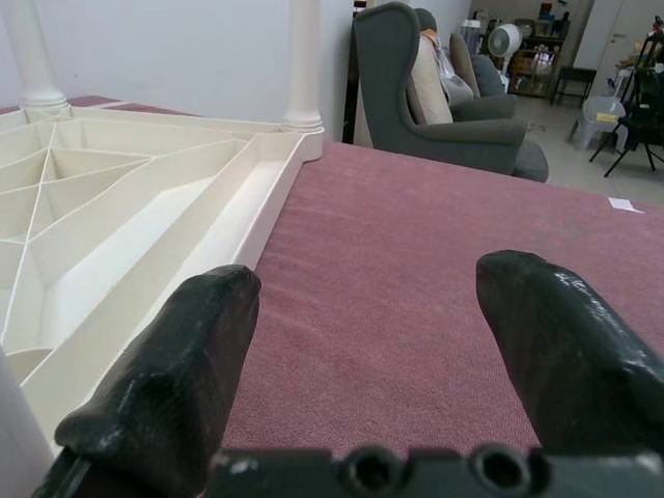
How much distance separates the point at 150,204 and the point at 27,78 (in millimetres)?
275

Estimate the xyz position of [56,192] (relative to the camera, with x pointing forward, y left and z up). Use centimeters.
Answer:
(29.6, 19.8, 3.7)

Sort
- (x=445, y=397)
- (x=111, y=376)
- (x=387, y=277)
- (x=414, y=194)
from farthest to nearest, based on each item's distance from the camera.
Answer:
(x=414, y=194) > (x=387, y=277) > (x=445, y=397) > (x=111, y=376)

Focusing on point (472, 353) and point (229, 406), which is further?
point (472, 353)

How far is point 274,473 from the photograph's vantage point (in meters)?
0.049

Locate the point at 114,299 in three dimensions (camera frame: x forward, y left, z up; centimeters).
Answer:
(18.7, 9.8, -2.5)

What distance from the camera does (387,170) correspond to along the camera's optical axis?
0.491 m

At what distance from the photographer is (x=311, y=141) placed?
469mm

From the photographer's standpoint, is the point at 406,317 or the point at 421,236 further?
the point at 421,236

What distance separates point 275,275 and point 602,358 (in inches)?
9.34

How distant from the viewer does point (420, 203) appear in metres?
0.414

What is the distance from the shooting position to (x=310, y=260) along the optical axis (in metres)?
0.306

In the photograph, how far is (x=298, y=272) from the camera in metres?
0.291

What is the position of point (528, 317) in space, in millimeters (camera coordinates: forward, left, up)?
(79, -37, -14)

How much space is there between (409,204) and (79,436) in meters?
0.375

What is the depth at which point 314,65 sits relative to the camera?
0.453 m

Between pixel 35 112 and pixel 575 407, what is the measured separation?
1.860 ft

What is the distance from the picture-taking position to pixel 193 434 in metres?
0.064

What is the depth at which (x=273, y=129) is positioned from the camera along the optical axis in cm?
46.1

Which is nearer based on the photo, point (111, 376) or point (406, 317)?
point (111, 376)

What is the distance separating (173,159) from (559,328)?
0.357m

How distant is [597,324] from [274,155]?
1.371ft

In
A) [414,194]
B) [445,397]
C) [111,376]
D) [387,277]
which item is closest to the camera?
[111,376]
